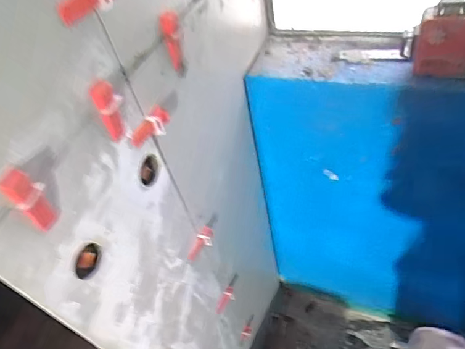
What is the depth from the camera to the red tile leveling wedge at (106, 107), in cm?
41.9
